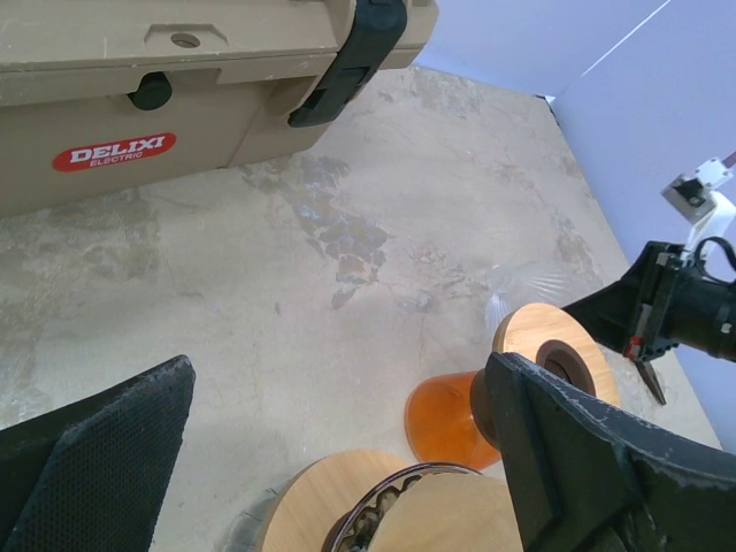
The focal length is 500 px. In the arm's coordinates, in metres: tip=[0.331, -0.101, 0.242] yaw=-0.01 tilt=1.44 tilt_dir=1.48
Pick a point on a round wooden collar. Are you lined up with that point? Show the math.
Round wooden collar: pixel (541, 334)
Going straight down, the gripper lands at: (176, 484)
Error right in the picture: about 0.200 m
Error up in the picture: about 0.099 m
Picture right, in the arm's axes = (cos(yaw), sin(yaw)) = (cos(-0.01), sin(-0.01)) = (1.000, -0.010)
Picture up, in the arm's axes = (-sin(yaw), cos(yaw)) = (0.010, 1.000)
Move = error right * picture right + error up * picture up = 0.200 * (1.000, -0.010) + 0.099 * (0.010, 1.000) = (0.201, 0.097) m
New position = tip + move = (0.331, -0.101) + (0.201, 0.097) = (0.532, -0.004) m
Length of the move = sqrt(0.201^2 + 0.097^2) = 0.223 m
Lined up (within 0.02 m)? 0.223 >= 0.02, so no
